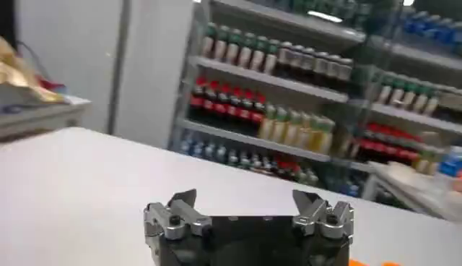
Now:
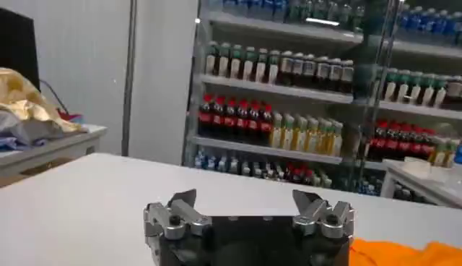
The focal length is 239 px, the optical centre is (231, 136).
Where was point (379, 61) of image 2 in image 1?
[377, 62]
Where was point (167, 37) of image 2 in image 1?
[165, 13]
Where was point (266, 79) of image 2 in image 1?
[263, 68]
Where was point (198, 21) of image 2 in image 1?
[197, 1]
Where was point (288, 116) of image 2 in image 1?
[281, 108]
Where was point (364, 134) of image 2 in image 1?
[355, 134]
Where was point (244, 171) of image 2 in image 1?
[230, 160]
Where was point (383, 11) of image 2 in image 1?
[387, 13]
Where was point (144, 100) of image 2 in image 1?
[135, 76]
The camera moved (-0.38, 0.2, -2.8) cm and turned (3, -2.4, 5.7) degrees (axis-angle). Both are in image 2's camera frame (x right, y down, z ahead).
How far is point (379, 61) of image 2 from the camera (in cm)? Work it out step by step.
In image 1: (377, 62)
Lens distortion: small
Corrected for the turn = (377, 62) rotated by (-3, 2.4, -5.7) degrees = (381, 59)
Shift in x = 381 − 379 = 2 px, too small to triangulate
Estimated depth ≈ 120.6 cm
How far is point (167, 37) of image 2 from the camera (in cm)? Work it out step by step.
In image 1: (165, 13)
Lens distortion: small
Corrected for the turn = (165, 13) rotated by (-3, 2.4, -5.7) degrees = (166, 36)
Shift in x = 166 − 167 = -1 px, too small to triangulate
Estimated depth ≈ 187.7 cm
